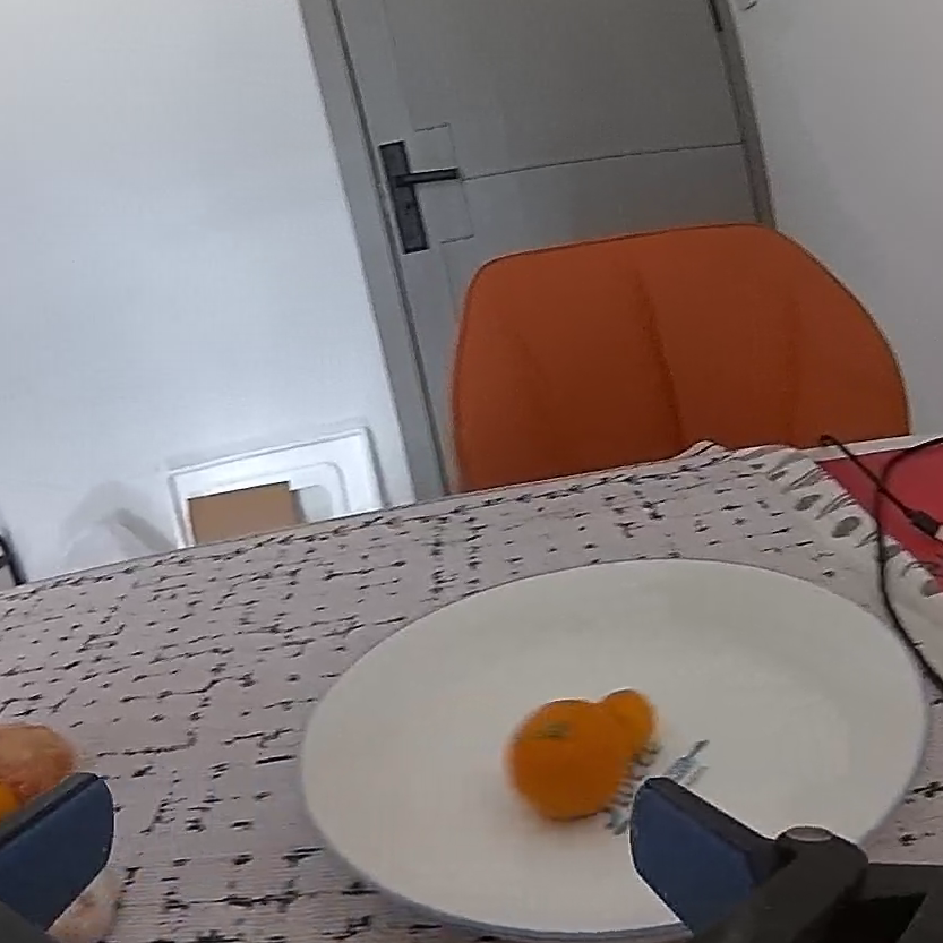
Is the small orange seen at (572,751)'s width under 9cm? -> yep
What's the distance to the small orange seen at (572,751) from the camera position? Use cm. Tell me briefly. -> Depth: 25.6cm.
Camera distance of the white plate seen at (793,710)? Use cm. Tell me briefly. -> 26.7cm from the camera.
